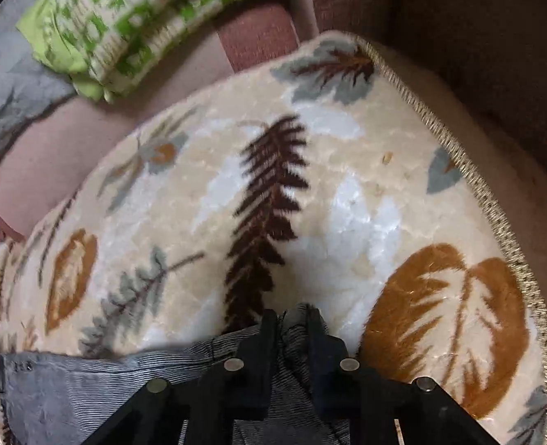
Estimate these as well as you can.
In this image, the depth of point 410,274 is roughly 12.8 cm.
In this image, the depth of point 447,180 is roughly 15.0 cm.
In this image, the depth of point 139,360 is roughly 14.6 cm.
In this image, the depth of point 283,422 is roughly 10.0 cm.
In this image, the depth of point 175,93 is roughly 30.8 cm.
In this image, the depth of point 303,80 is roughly 24.4 cm.
